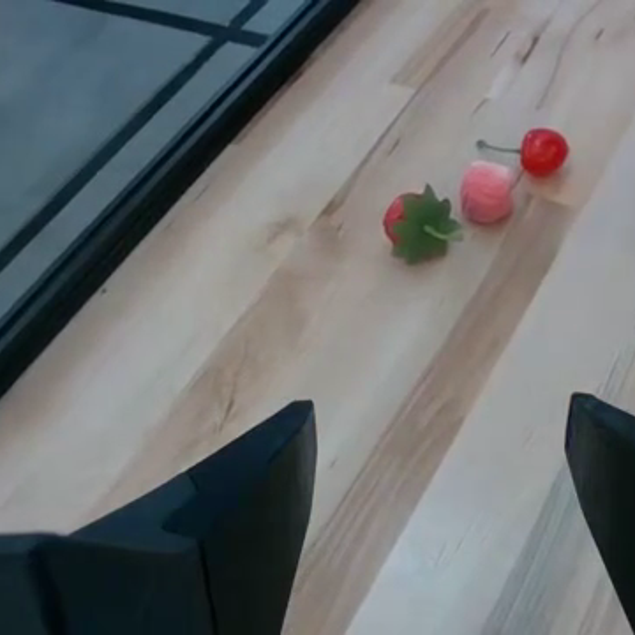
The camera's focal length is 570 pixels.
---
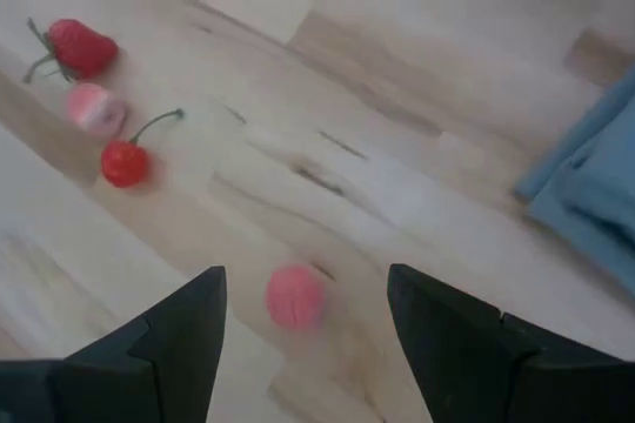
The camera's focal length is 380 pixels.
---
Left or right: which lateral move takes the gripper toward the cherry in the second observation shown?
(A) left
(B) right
(A) left
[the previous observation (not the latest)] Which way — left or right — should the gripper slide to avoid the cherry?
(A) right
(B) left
(B) left
